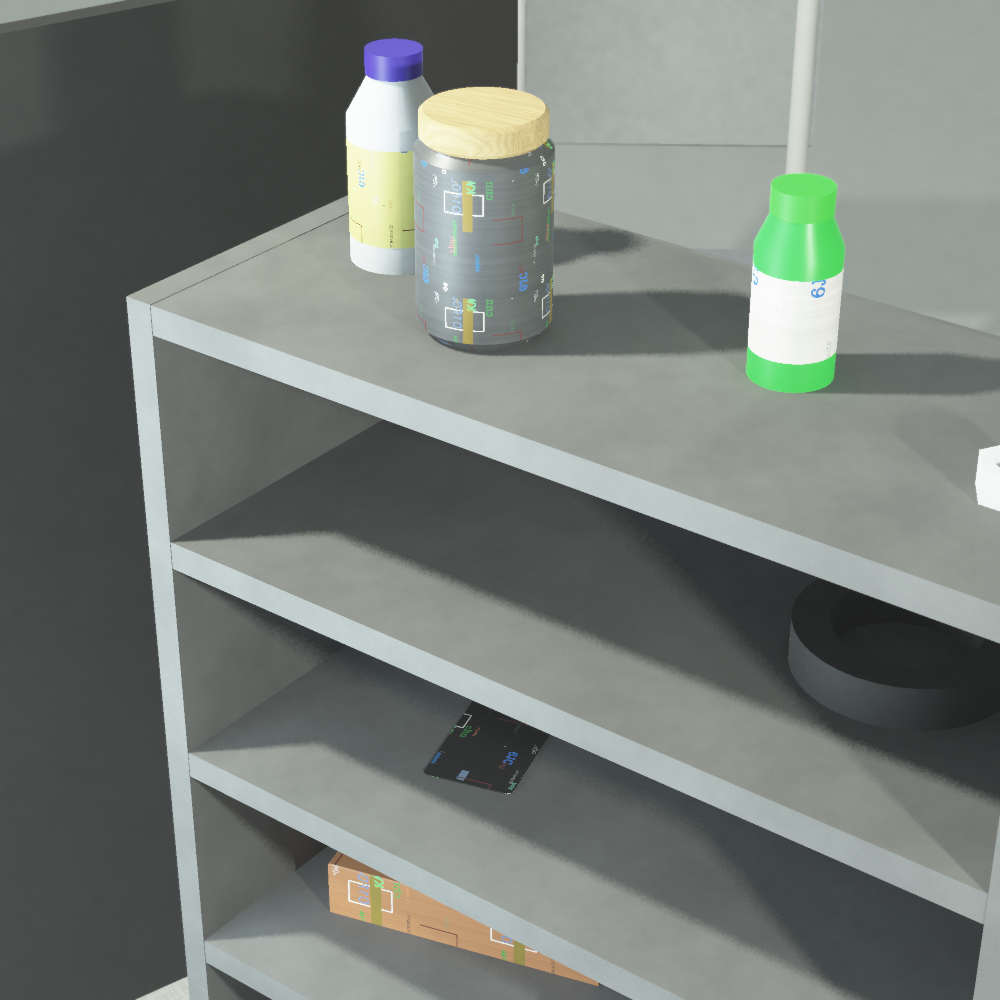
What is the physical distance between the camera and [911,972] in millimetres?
1099

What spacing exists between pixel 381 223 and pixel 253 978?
473mm

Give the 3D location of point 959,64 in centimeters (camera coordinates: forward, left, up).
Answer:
(513.9, -108.1, 102.5)

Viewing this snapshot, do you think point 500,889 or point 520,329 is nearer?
point 520,329

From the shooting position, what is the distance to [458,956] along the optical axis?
131.7 cm

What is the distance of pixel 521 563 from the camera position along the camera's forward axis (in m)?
1.170

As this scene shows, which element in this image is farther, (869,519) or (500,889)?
(500,889)

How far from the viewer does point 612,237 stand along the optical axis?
1.198 meters

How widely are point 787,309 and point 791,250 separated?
0.094 ft

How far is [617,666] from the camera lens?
3.560 ft

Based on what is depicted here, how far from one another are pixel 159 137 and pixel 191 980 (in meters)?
0.593

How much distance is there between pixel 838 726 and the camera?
104.1 centimetres

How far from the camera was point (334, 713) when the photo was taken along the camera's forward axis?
1.293m

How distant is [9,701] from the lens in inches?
66.14

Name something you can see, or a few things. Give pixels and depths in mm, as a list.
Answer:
- card (487, 750): 1260 mm

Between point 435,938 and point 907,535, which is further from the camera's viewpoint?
point 435,938

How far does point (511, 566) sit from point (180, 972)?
0.878 m

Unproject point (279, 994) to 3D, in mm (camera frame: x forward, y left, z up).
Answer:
(1302, 131, -295)
